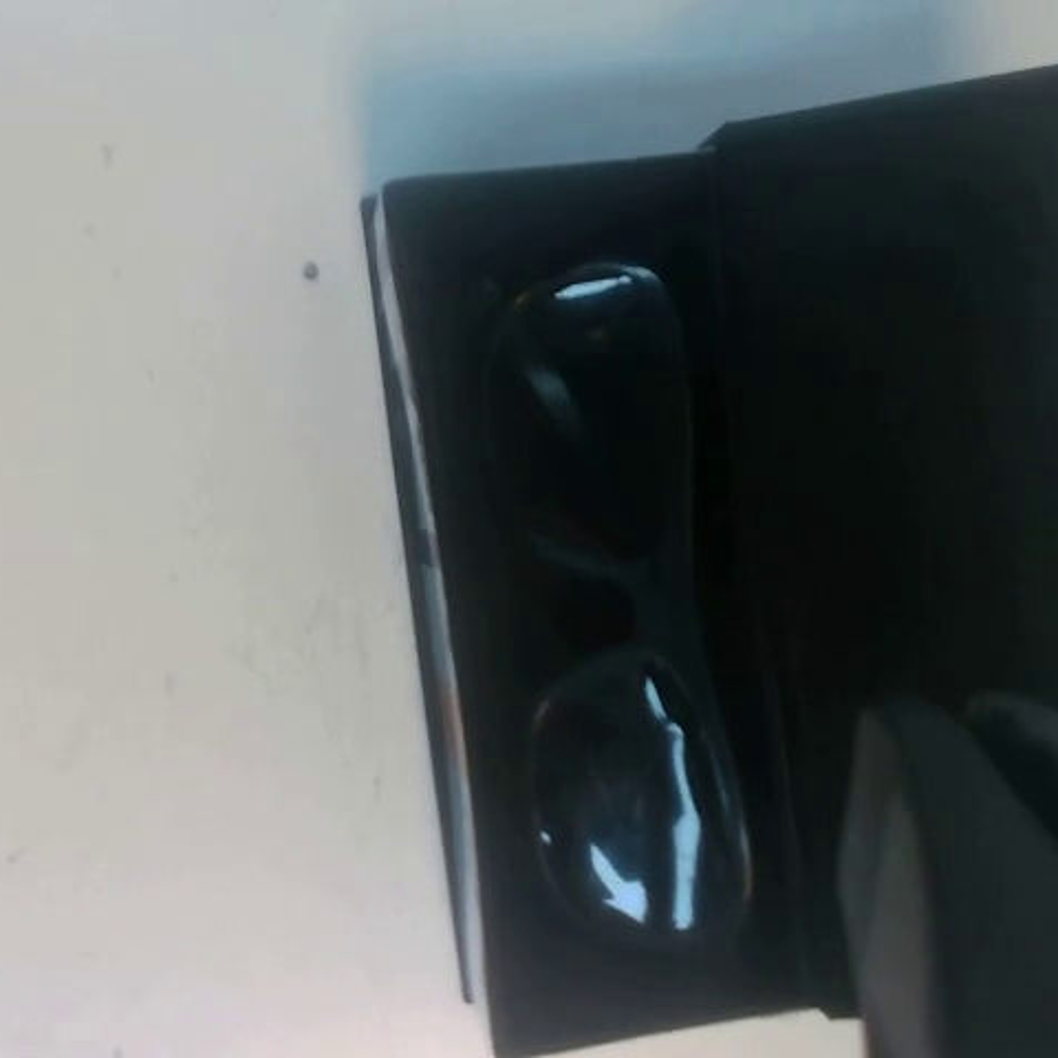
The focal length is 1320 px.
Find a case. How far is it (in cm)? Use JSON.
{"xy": [922, 375], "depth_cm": 24.0}
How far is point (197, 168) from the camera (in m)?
0.270
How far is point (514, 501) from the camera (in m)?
0.249
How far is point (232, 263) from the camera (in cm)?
27.1
